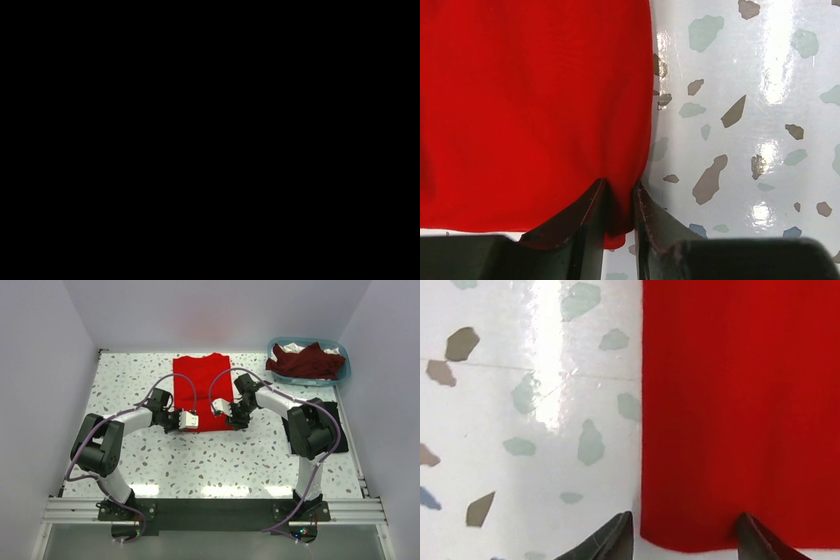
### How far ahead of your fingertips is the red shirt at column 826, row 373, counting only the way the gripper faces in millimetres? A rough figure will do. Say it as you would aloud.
Thirty-four millimetres.

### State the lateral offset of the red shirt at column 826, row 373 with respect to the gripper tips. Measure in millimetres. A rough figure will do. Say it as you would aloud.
Right: forty-nine millimetres.

